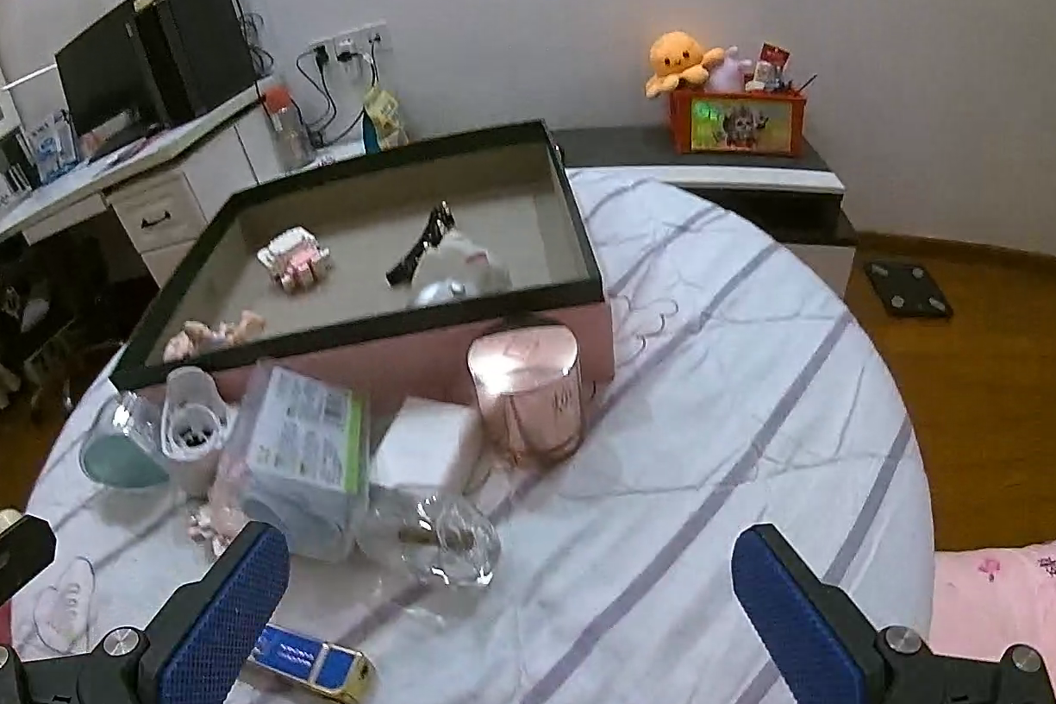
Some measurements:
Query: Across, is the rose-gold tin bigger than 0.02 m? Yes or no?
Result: yes
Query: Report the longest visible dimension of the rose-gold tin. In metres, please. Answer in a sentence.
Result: I'd say 0.06 m.
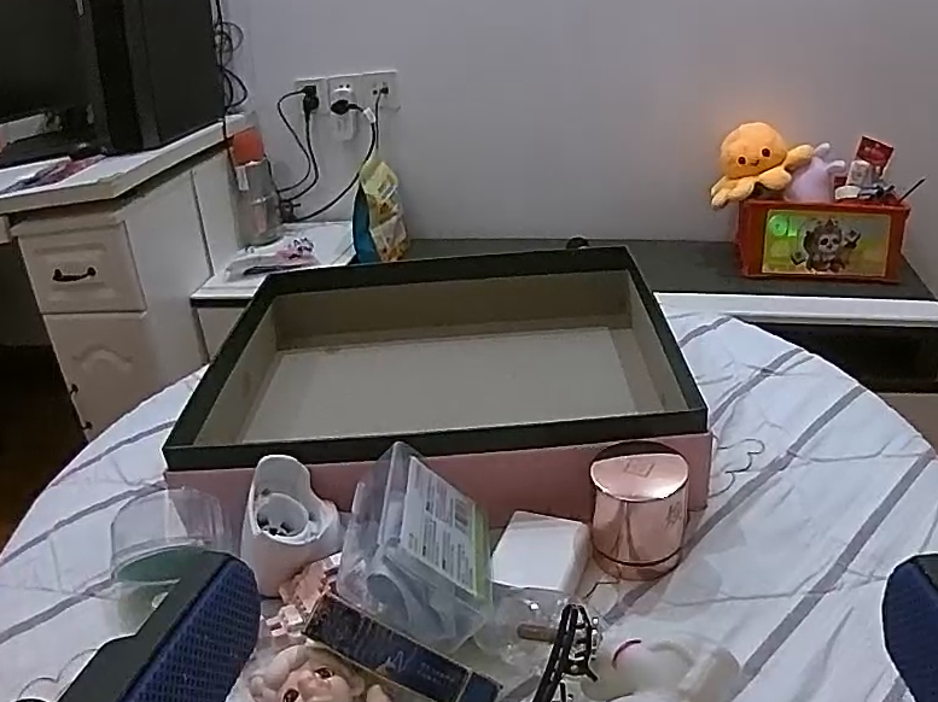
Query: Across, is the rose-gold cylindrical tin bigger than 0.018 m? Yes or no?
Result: yes
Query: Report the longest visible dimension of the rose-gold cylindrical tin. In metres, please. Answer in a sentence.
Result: I'd say 0.07 m.
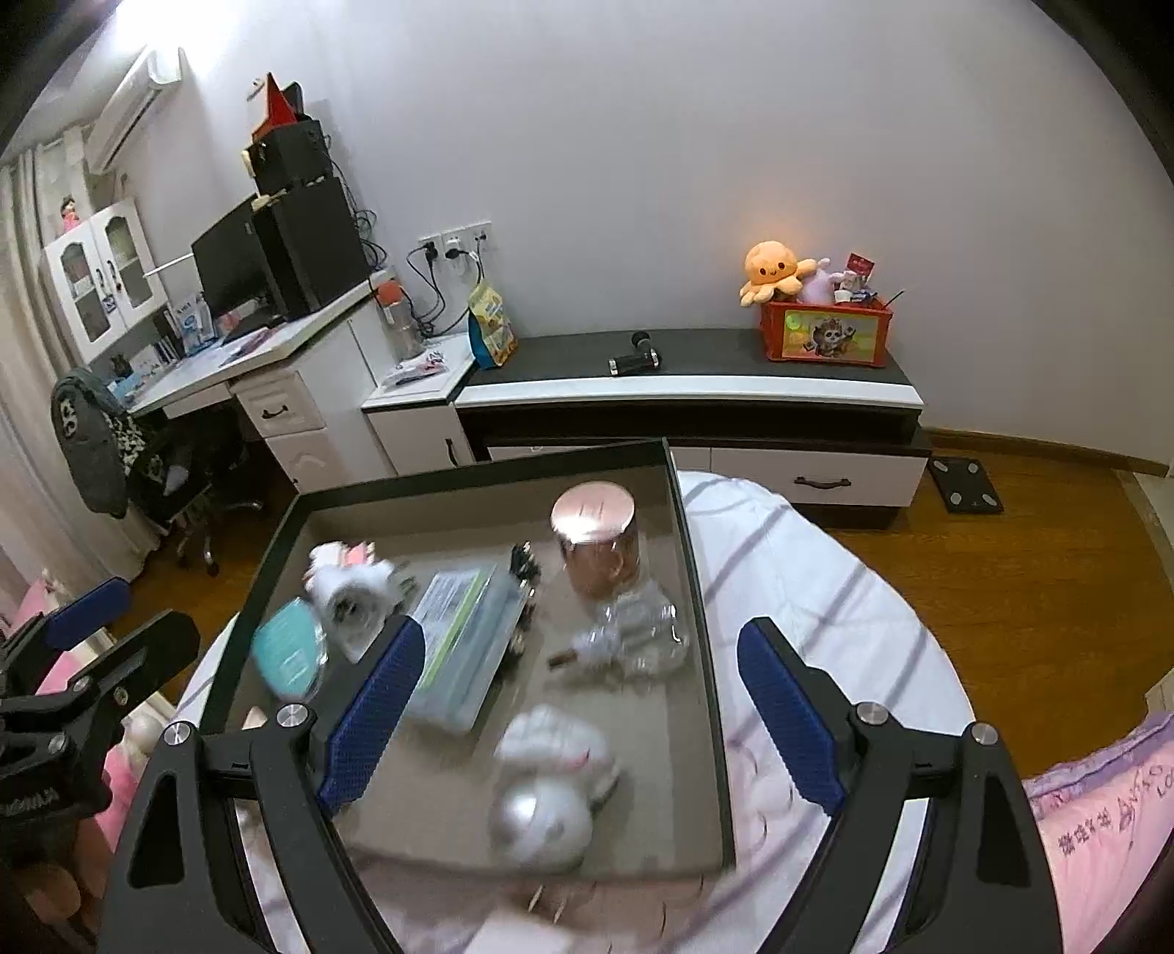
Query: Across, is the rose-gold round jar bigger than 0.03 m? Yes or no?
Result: yes
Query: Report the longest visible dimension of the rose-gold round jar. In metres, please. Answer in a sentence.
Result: I'd say 0.06 m.
